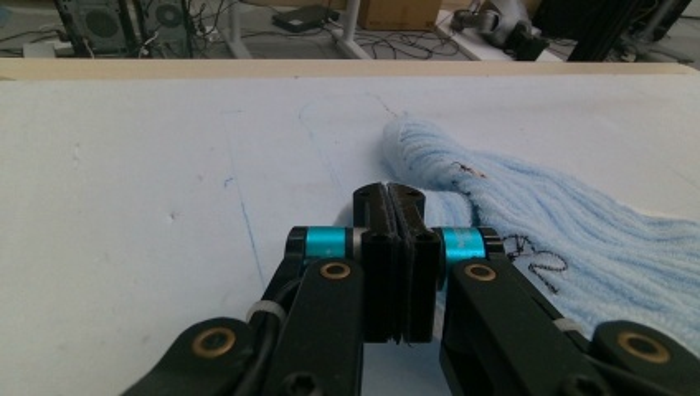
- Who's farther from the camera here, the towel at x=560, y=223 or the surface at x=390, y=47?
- The surface at x=390, y=47.
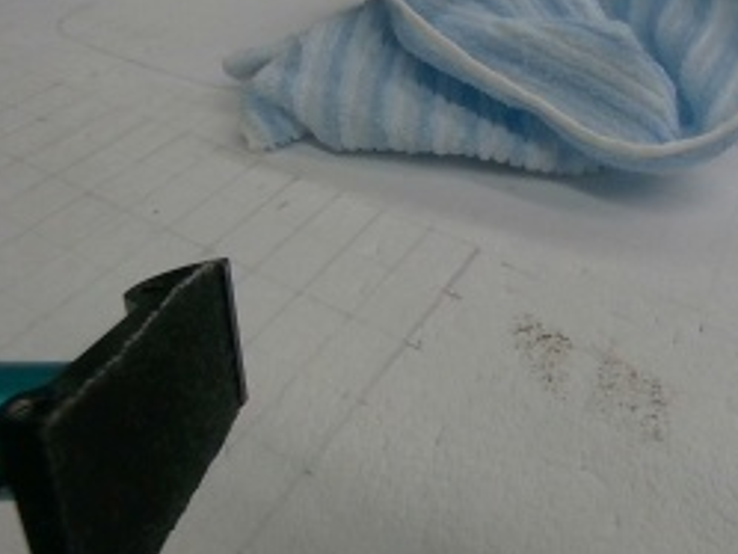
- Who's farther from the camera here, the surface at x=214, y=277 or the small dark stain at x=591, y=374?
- The small dark stain at x=591, y=374.
